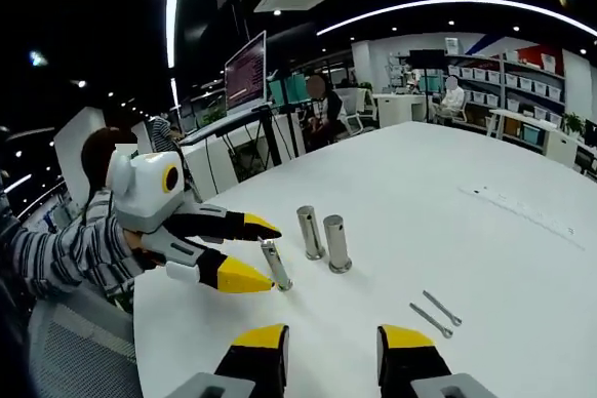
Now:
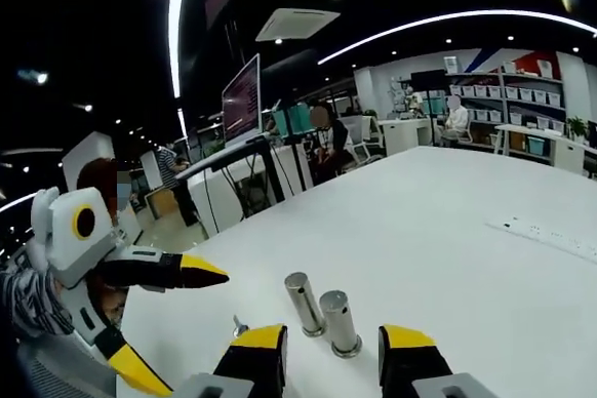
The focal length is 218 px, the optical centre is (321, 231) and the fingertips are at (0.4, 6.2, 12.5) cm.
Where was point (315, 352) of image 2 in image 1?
[315, 271]
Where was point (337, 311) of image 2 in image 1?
[335, 226]
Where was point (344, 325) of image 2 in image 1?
[339, 243]
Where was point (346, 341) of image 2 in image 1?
[340, 259]
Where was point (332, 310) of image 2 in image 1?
[332, 226]
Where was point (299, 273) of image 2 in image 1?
[307, 206]
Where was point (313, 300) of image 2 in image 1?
[317, 228]
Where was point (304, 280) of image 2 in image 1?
[311, 211]
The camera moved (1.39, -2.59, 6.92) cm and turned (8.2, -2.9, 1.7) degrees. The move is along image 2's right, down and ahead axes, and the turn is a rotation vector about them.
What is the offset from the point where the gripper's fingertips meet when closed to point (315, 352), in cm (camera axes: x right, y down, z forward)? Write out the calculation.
In image 1: (315, 271)
Lens distortion: too large to triangulate
Depth by eye ≈ 17.1 cm
Right of the camera ≈ -0.5 cm
Down from the camera ≈ 10.7 cm
From the fingertips = (right, down, depth) − fingertips = (-0.5, 10.7, 17.1) − (0.4, 6.2, 12.5) = (-0.9, 4.5, 4.6) cm
Between the fingers? no
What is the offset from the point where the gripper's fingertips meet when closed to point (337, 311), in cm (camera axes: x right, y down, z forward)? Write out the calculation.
In image 1: (335, 226)
Lens distortion: too large to triangulate
Depth by eye ≈ 13.3 cm
Right of the camera ≈ 1.1 cm
Down from the camera ≈ 5.1 cm
From the fingertips = (right, down, depth) − fingertips = (1.1, 5.1, 13.3) − (0.4, 6.2, 12.5) = (0.7, -1.1, 0.8) cm
Between the fingers? maybe
